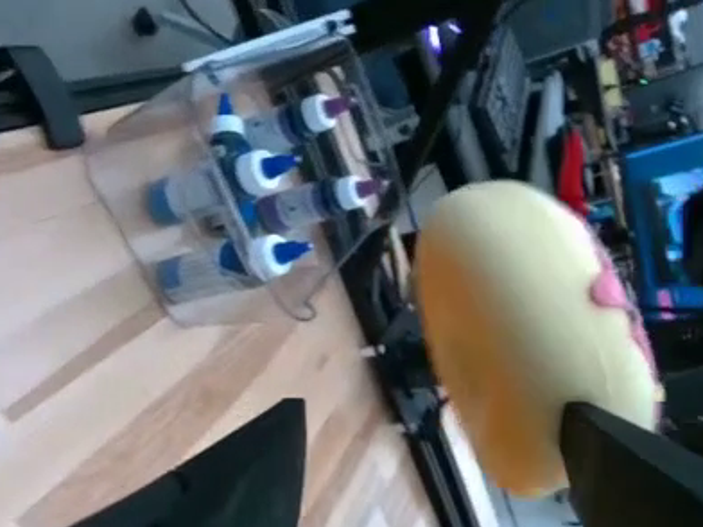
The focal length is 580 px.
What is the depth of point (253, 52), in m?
0.494
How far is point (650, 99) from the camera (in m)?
4.058
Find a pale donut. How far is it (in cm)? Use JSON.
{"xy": [535, 337], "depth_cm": 10.9}
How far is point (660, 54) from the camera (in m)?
4.010
